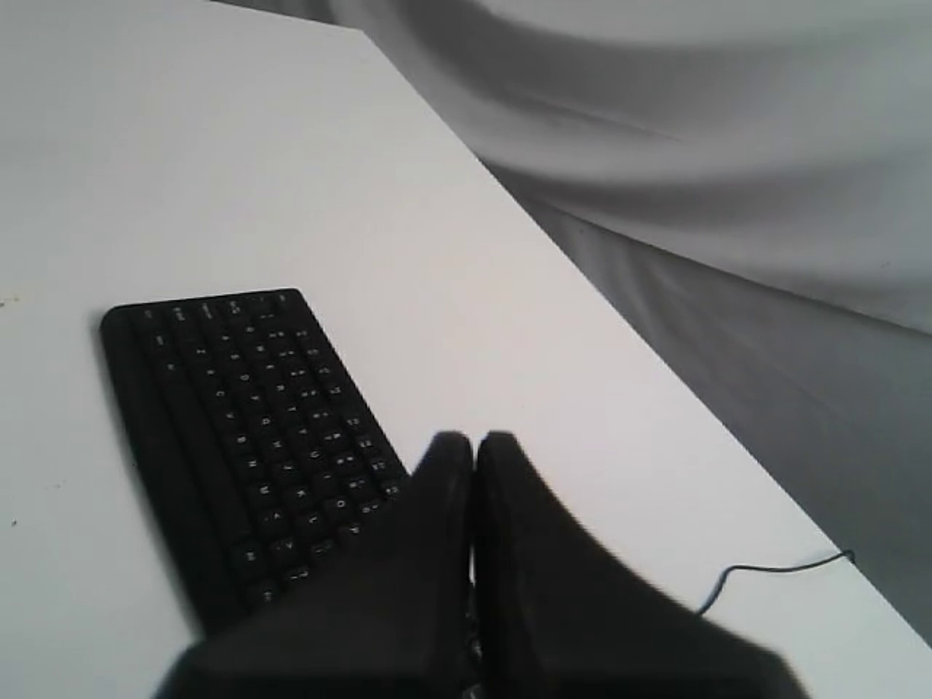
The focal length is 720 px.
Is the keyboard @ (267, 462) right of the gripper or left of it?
left
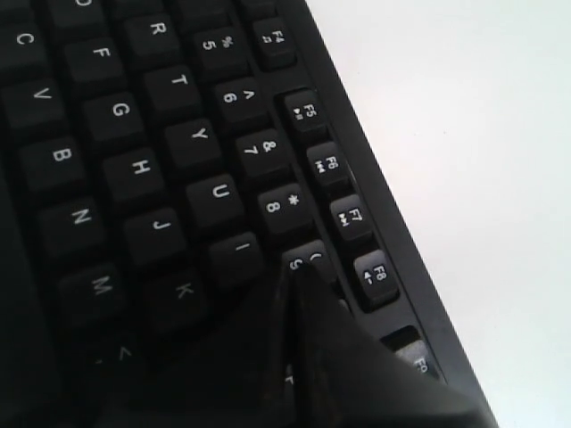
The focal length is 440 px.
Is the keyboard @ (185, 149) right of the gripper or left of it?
left
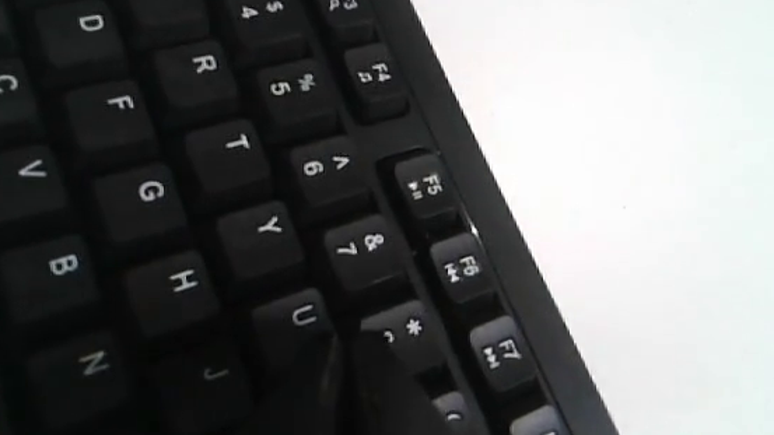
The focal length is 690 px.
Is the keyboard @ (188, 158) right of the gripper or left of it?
left
